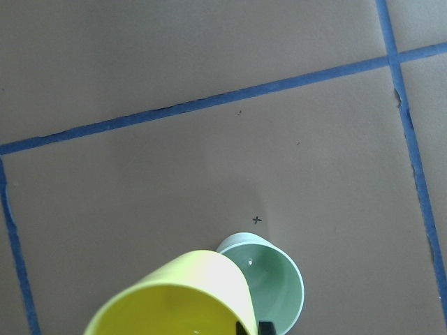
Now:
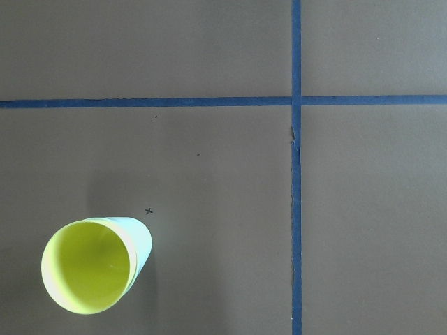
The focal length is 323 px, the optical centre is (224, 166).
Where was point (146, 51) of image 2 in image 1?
[211, 39]
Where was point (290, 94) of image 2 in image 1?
[385, 53]
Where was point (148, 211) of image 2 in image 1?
[256, 220]
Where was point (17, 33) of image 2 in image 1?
[53, 50]
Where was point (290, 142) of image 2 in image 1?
[397, 106]
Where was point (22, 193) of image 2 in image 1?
[106, 234]
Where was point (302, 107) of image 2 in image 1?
[402, 64]
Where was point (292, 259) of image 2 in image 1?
[427, 234]
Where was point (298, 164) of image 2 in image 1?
[411, 129]
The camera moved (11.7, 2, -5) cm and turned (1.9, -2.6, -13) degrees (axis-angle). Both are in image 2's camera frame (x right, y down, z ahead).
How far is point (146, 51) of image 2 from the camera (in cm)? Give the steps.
In image 1: (211, 39)
Lens distortion: small
Corrected for the turn = (211, 39) rotated by (-1.9, 2.6, 13) degrees = (253, 53)
Disparity in x = 253 − 146 = 107 px
Pixels from centre = 253 − 224 = 29 px
Depth = (focal length × move right − pixels from centre × move ahead) ÷ disparity = (323 × 11.7 − 29 × (-5)) ÷ 107 = (3779.1 − (-145)) ÷ 107 = 3924.1 ÷ 107 = 36.7 cm
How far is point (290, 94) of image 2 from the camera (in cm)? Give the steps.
In image 1: (385, 53)
Lens distortion: small
Corrected for the turn = (385, 53) rotated by (-1.9, 2.6, 13) degrees = (423, 103)
Disparity in x = 423 − 290 = 133 px
Pixels from centre = 423 − 224 = 199 px
Depth = (focal length × move right − pixels from centre × move ahead) ÷ disparity = (323 × 11.7 − 199 × (-5)) ÷ 133 = (3779.1 − (-995)) ÷ 133 = 4774.1 ÷ 133 = 35.9 cm
